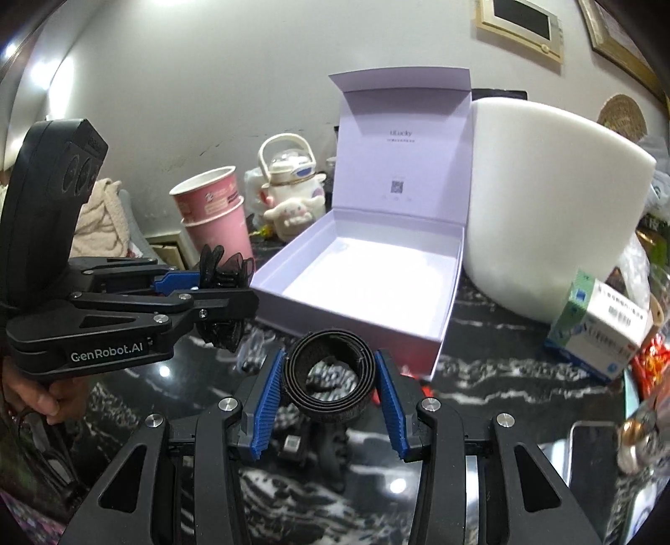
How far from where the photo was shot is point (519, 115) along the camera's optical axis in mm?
165

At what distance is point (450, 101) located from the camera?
288mm

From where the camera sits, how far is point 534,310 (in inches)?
9.65

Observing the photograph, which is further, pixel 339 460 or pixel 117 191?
pixel 117 191

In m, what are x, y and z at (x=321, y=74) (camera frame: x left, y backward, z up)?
(0.021, -0.460, 0.500)

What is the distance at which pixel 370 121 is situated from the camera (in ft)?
1.179

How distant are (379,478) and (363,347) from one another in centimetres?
13.7

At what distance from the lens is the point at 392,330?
21.1 cm

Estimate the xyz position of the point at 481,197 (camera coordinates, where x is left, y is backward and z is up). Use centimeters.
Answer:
(-20.0, -28.5, 11.7)

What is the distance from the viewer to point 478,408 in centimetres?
19.0

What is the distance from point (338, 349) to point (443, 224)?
30.3 centimetres

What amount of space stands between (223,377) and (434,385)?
220mm

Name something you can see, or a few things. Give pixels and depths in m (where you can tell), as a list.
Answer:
- black rolled strap coil [329,373]: 0.197 m
- medicine carton [599,327]

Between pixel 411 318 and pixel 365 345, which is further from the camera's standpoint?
pixel 411 318

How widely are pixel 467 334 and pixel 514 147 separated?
0.218m

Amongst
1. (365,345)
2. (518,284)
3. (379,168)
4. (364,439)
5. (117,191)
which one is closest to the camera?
(365,345)

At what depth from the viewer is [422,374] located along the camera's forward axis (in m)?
0.226

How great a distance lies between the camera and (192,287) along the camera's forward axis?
15.4 centimetres
